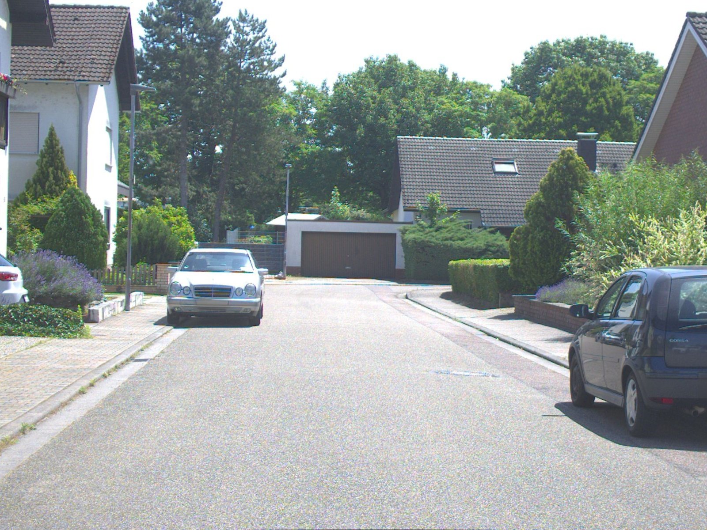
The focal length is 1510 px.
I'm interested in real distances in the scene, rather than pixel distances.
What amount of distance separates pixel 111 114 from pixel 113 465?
40.9 m

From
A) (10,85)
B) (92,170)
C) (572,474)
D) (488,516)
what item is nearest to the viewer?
(488,516)

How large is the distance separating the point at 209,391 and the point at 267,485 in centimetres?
598

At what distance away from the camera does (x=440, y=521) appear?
822 cm

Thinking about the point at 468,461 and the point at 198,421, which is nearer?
the point at 468,461

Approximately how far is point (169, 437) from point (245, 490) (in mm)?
2683

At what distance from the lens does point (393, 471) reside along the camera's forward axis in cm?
995

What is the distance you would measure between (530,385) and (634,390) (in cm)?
383

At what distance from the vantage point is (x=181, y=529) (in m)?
7.87

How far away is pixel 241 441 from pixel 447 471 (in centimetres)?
211

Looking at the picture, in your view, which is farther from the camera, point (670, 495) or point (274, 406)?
point (274, 406)

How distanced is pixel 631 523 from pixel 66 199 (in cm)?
3757

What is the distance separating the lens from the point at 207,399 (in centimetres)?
1434

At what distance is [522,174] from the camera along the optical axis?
72582 millimetres

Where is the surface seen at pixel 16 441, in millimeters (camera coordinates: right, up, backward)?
(-2532, -1316, -11407)

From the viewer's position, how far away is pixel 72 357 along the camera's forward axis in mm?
18666

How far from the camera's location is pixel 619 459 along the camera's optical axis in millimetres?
10986

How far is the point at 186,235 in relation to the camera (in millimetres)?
50622

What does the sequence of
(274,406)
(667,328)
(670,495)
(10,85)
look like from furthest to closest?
(10,85)
(274,406)
(667,328)
(670,495)

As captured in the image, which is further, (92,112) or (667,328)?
(92,112)

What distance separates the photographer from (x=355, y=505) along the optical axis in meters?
8.65

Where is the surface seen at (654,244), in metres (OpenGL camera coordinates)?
(5.29, 0.35, -26.59)

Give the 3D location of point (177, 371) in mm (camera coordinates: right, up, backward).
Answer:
(-2031, -1218, -17468)
